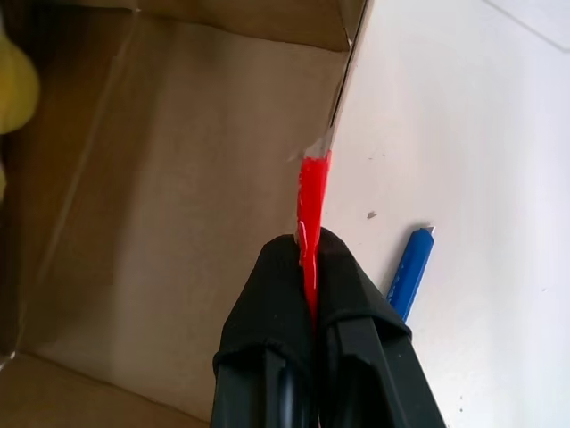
<question>How far is the red tape at (311, 190) from me, looking through this camera? Tell me briefly.</question>
<answer>The red tape at (311, 190) sits about 7.1 centimeters away.</answer>
<question>What distance separates the spot at (121, 46) from the camera? Tell me briefly.</question>
<answer>22.7 centimeters.</answer>
<question>Check which of the spot at (314, 224) and the spot at (174, 153) is farther from the camera. Tell me briefly.</question>
<answer>I'd go with the spot at (174, 153).</answer>
<question>How far is the red tape at (311, 190) to the spot at (314, 224)? Tell me briefly.</question>
<answer>0.7 centimeters or so.</answer>
<question>how far is the spot at (121, 46) from the spot at (479, 303) in real life
Tell me briefly.</question>
<answer>approx 28.9 centimeters</answer>
<question>Could you estimate how far the spot at (147, 257) is from the camera? Tell me briefly.</question>
<answer>The depth is 21.6 centimeters.</answer>
<question>the depth at the spot at (479, 303)? Tell me briefly.</question>
<answer>23.2 centimeters or so.</answer>
